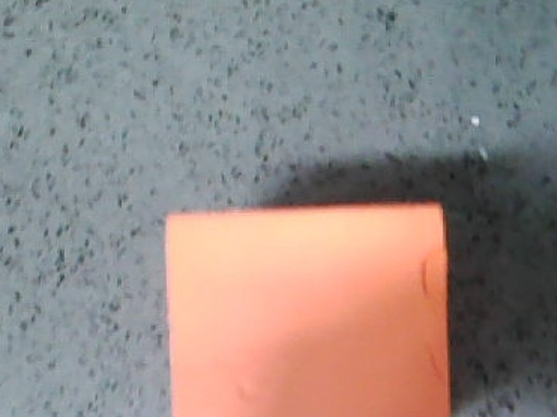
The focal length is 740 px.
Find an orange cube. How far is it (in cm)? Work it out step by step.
Position in the image: (311, 359)
Opposite edges: (170, 347), (446, 341)
Span in pixels = sqrt((446 - 170)**2 + (347 - 341)**2) = 276 px
True span ~ 6.1 cm
Distance = focal length * true span / span in pixels = 740 * 6.1 / 276 = 16.4 cm
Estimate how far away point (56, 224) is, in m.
0.23
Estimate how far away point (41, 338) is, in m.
0.23
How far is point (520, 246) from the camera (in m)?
0.22
